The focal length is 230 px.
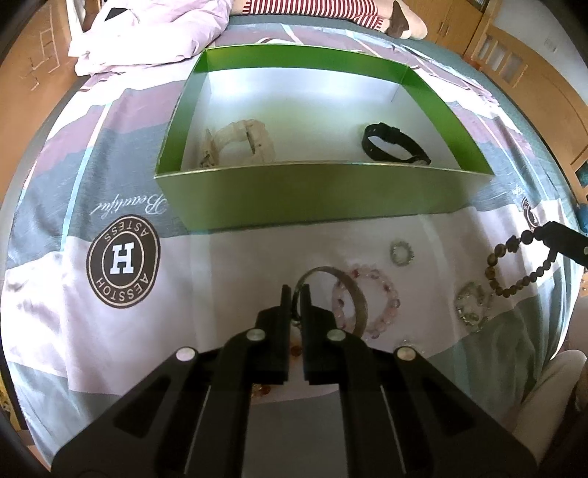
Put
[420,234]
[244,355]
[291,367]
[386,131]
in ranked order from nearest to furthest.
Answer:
[244,355], [291,367], [420,234], [386,131]

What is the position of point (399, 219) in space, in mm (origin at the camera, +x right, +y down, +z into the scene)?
(99, -14, 197)

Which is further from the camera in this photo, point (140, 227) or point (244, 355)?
point (140, 227)

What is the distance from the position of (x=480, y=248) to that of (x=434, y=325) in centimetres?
11.8

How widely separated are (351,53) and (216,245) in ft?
0.907

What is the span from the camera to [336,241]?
0.591 feet

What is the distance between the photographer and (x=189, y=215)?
145 millimetres

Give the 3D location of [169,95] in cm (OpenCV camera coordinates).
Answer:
(-18.1, -20.3, 24.8)

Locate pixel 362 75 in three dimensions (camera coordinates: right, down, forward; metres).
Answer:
(0.094, -0.217, 0.244)

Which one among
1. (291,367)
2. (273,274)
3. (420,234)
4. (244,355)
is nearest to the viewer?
(244,355)

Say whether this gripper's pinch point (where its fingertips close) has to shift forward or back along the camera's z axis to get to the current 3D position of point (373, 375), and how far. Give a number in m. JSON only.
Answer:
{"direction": "back", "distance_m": 0.074}

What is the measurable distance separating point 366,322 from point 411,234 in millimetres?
93

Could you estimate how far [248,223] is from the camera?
17.1 cm

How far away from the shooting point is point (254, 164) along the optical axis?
0.112 meters

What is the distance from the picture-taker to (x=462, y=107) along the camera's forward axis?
1.173ft

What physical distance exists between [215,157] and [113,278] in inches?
5.51

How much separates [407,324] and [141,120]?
37.4cm

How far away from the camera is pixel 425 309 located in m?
0.162

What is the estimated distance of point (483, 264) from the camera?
0.187 metres

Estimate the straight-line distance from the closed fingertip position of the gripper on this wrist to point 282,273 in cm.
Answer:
3.6

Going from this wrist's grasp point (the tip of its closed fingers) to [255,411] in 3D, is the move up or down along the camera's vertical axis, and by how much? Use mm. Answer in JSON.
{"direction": "down", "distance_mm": 88}

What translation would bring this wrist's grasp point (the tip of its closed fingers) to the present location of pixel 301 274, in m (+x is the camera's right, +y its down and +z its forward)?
(0.005, -0.005, 0.035)

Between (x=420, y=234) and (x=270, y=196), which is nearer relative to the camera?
(x=270, y=196)

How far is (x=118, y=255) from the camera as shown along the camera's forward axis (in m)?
0.151

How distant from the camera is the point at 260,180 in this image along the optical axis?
12.4 centimetres

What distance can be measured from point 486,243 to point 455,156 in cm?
11.0

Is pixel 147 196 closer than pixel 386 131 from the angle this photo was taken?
Yes
